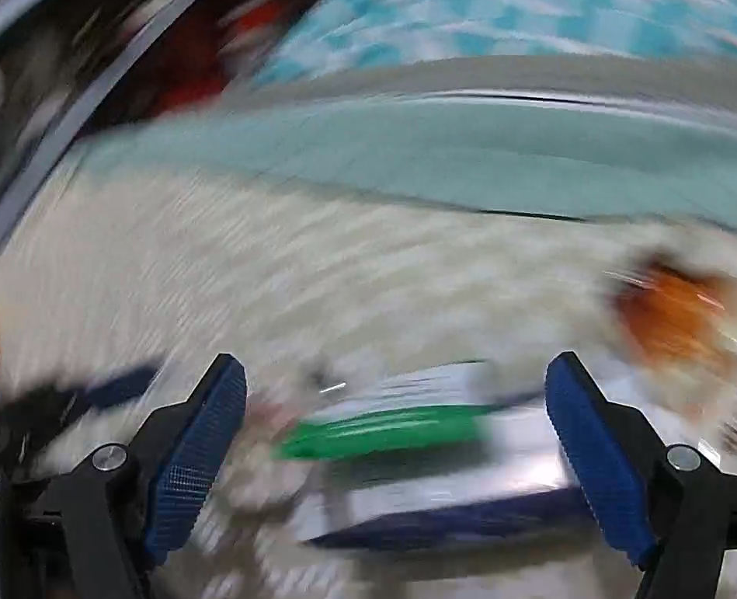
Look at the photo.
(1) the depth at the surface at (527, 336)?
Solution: 21 cm
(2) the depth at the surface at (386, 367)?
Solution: 24 cm
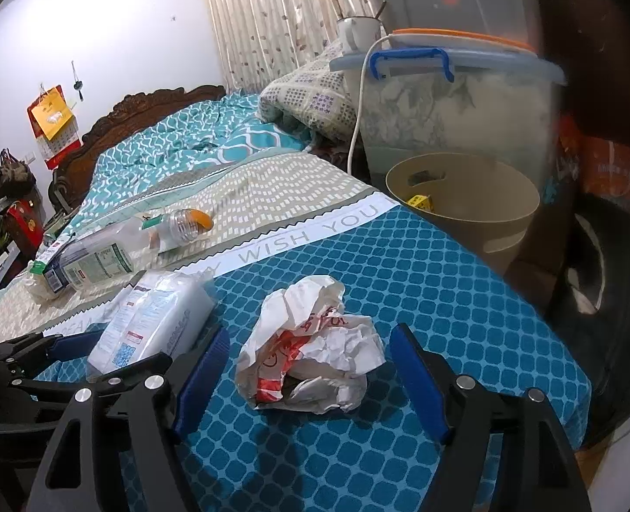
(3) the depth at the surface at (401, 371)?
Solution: 10 cm
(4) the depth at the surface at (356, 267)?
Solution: 20 cm
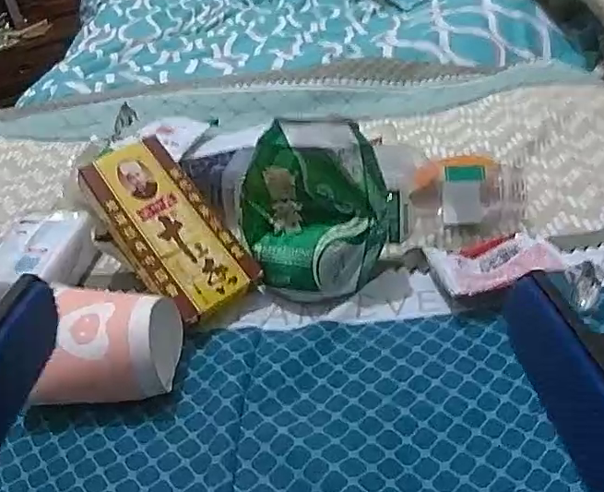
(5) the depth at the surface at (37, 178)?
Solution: 56 cm
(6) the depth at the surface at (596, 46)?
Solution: 77 cm
